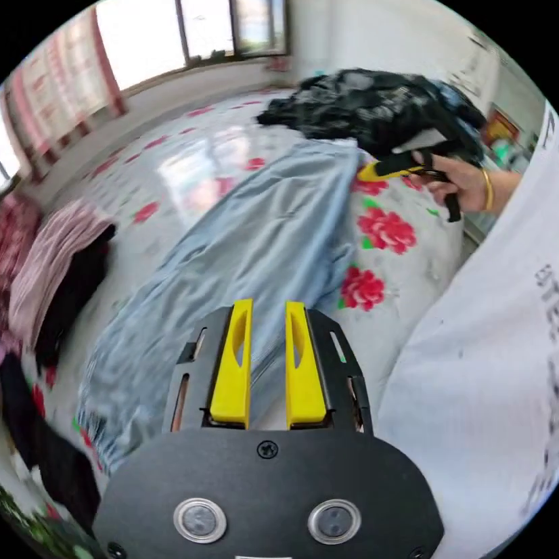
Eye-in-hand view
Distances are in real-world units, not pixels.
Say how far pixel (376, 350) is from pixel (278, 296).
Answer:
16.4 cm.
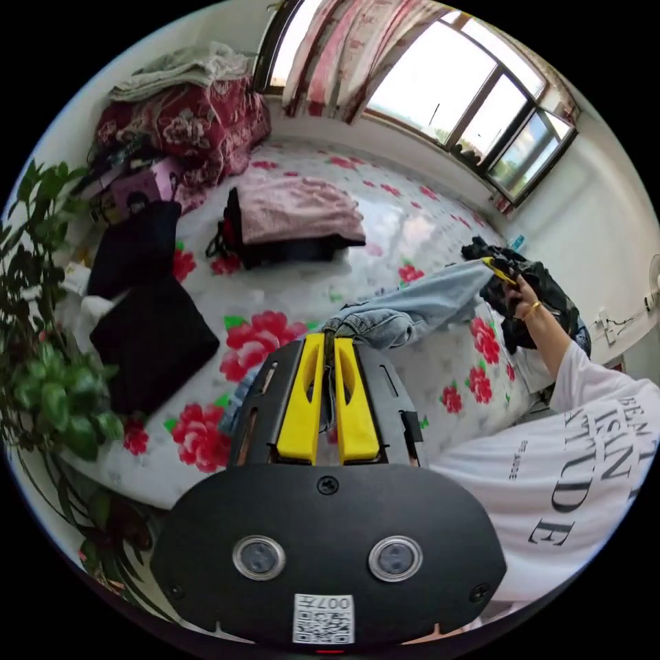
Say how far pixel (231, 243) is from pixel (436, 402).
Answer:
69.7 cm.
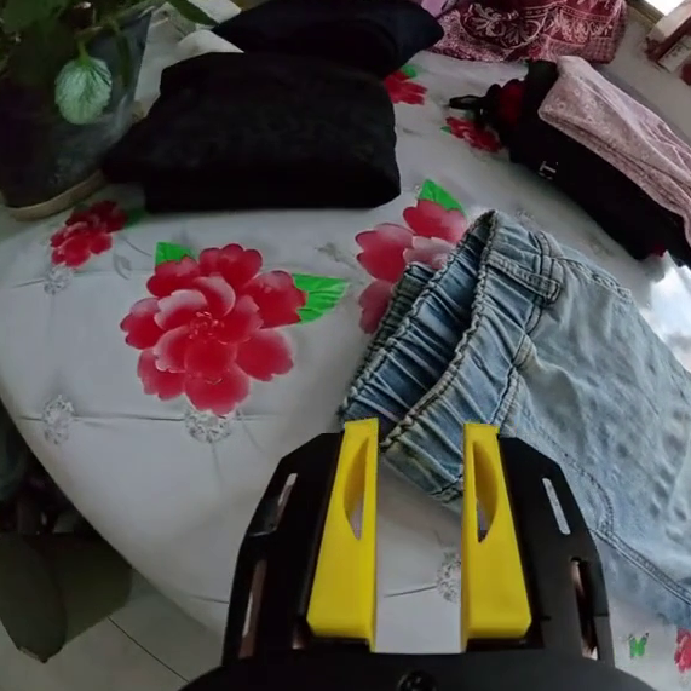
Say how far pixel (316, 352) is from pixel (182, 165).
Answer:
20.3 cm.
